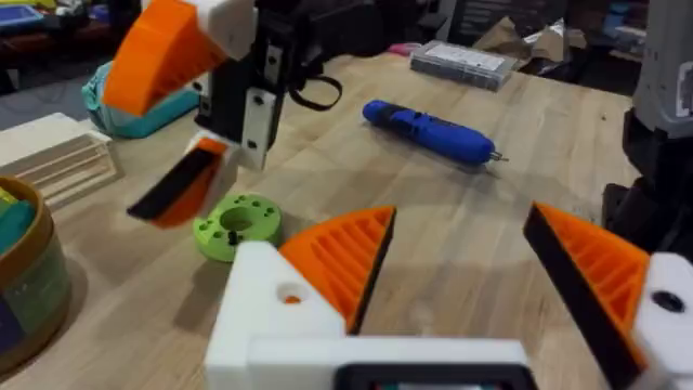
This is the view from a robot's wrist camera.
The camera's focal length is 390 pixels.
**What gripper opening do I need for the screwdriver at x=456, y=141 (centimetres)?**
approx. 4.4 cm

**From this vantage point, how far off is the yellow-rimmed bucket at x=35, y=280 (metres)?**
approx. 0.271 m

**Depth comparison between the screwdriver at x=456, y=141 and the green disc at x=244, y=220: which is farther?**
the screwdriver

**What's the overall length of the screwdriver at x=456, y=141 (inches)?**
approx. 8.8 in

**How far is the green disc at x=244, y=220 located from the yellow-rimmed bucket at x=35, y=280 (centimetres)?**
approx. 18.7 cm

